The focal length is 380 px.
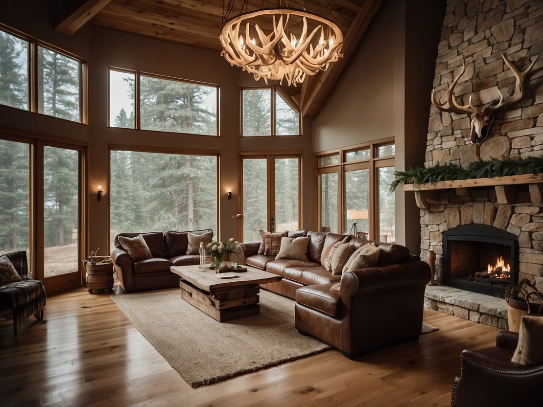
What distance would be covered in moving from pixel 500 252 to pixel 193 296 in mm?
4131

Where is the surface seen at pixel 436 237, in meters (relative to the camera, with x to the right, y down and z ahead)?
(2.40, 0.49, 5.54)

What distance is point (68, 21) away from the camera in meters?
5.80

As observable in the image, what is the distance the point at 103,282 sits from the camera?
591cm

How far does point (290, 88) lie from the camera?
8.16 m

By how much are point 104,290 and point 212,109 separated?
4.11 m

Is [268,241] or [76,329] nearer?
[76,329]

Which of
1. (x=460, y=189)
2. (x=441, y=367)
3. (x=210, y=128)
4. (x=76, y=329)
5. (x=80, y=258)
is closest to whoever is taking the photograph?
(x=441, y=367)

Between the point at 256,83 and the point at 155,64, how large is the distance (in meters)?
2.07

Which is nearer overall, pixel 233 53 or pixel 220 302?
pixel 233 53

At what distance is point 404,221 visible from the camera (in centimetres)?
582

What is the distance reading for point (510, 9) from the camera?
4720 mm

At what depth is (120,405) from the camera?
262 centimetres

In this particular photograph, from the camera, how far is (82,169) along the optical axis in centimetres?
660

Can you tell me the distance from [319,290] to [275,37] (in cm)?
237

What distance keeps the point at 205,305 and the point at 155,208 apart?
3.29 metres

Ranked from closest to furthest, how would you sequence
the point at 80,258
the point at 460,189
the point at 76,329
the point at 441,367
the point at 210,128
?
the point at 441,367 < the point at 76,329 < the point at 460,189 < the point at 80,258 < the point at 210,128

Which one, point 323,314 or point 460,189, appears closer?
point 323,314

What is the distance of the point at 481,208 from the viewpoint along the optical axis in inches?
194

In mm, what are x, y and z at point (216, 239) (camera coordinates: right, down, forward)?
(-1157, 760, 8100)

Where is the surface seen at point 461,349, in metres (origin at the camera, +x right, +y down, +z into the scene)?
(1.79, 1.38, 3.59)

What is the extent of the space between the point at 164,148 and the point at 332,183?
342cm

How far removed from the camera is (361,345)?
3.40 metres
